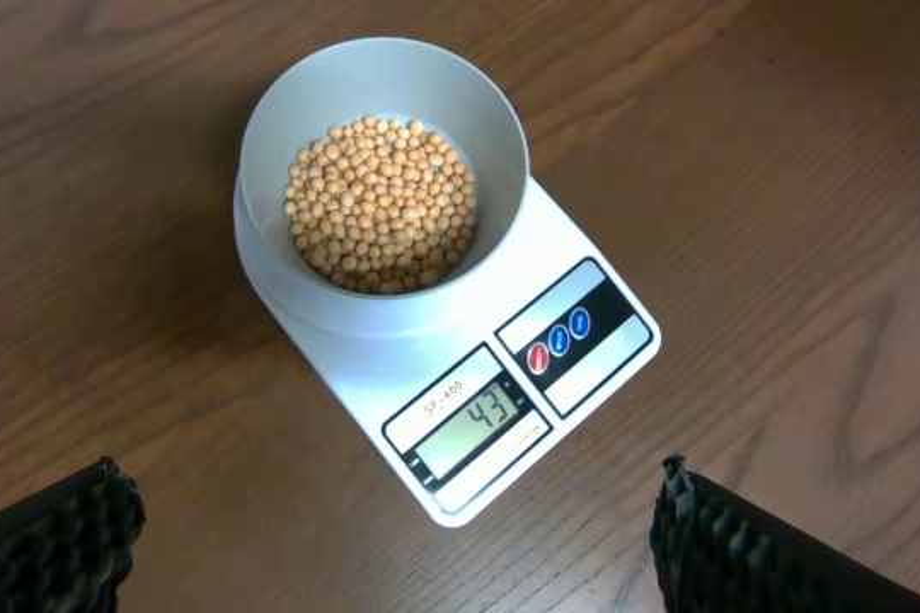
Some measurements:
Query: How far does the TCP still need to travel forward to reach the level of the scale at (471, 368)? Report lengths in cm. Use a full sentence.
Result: To be level with the scale at (471, 368), the gripper must still advance 16.1 centimetres.
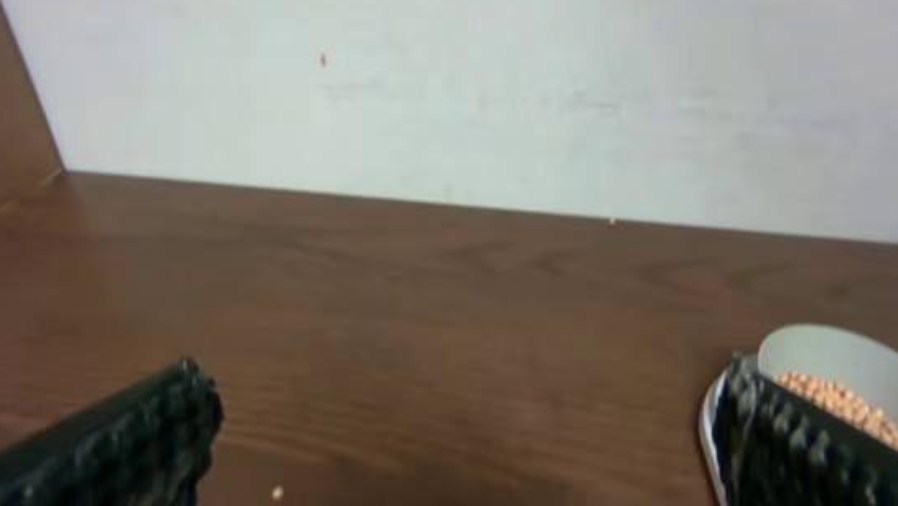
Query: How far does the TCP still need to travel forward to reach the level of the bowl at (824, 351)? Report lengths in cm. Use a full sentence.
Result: To be level with the bowl at (824, 351), the gripper must still advance 22.5 centimetres.
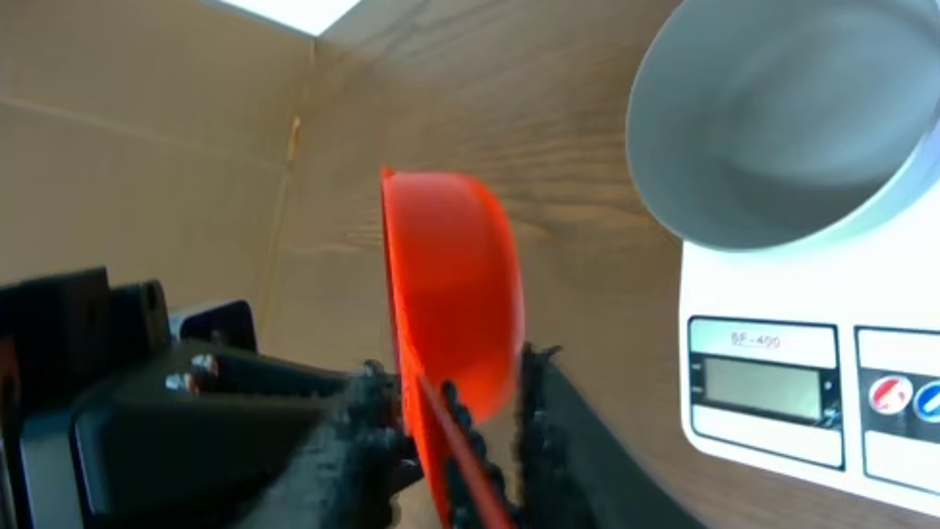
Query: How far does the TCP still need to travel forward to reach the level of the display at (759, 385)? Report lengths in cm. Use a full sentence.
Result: To be level with the display at (759, 385), the gripper must still advance 13.9 centimetres.
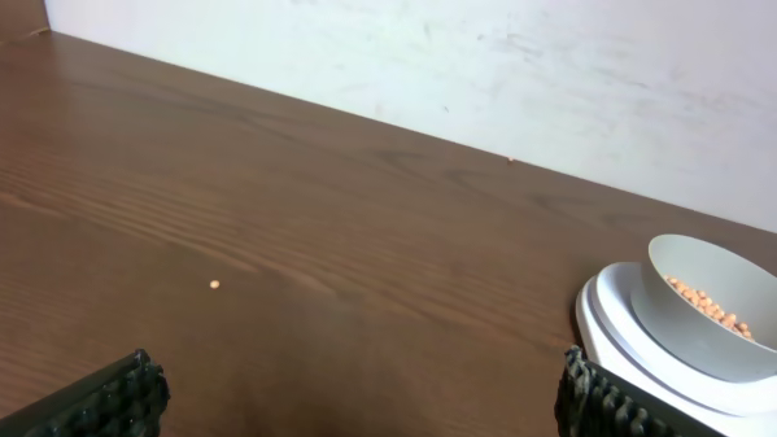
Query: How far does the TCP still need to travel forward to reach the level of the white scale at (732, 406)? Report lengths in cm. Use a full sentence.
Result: To be level with the white scale at (732, 406), the gripper must still advance 13.0 centimetres.
